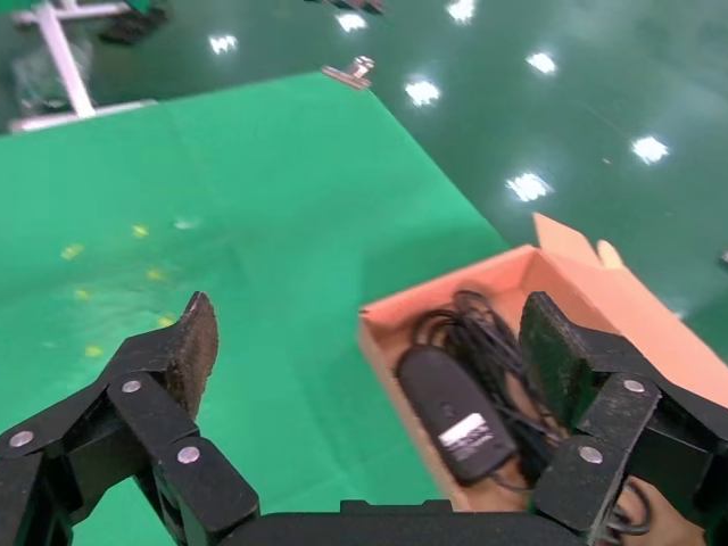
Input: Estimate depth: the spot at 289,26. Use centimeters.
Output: 237.8 centimeters
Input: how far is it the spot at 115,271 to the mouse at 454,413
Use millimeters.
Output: 336 millimeters
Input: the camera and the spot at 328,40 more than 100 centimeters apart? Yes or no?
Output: yes
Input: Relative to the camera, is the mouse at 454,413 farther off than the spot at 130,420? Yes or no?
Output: yes
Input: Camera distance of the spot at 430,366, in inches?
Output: 15.4 inches
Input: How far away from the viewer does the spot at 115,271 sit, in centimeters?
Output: 46.2 centimeters
